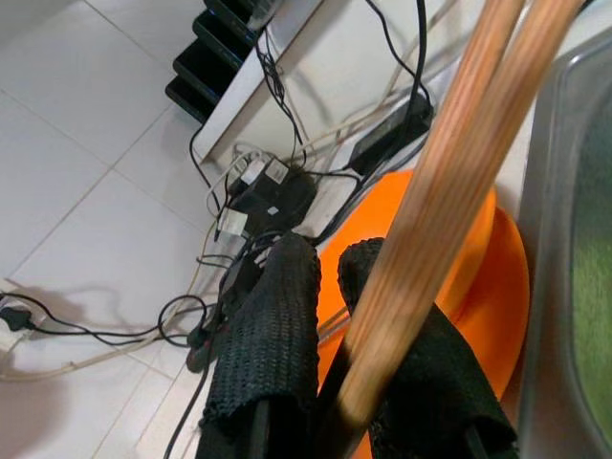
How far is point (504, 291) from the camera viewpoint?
230mm

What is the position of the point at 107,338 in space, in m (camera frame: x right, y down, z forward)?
(-0.362, 0.205, 0.690)

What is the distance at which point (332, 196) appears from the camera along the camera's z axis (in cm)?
64.6

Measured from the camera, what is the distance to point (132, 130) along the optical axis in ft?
2.655

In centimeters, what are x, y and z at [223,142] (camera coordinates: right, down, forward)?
(-17.5, -17.5, 80.2)

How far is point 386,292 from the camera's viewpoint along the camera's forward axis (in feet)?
0.203

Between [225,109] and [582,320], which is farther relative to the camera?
[225,109]

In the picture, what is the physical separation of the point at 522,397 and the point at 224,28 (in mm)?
668

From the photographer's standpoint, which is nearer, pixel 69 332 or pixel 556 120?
pixel 556 120

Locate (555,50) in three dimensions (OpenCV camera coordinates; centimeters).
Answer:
(3.9, -2.8, 6.0)

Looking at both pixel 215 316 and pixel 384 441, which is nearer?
pixel 384 441

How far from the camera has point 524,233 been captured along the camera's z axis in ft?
0.869

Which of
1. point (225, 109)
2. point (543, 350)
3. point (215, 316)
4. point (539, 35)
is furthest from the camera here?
point (225, 109)

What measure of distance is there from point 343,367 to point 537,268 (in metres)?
0.219

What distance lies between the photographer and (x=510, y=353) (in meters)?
0.207

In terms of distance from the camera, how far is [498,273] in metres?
0.241

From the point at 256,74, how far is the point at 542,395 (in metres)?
0.545

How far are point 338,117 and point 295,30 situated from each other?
151 mm

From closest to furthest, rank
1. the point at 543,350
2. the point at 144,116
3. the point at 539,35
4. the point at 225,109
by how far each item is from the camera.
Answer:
the point at 539,35, the point at 543,350, the point at 225,109, the point at 144,116

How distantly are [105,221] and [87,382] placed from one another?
0.292 meters

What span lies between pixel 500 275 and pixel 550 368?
60 mm

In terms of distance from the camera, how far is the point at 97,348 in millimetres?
678

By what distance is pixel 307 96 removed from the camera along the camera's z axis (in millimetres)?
612
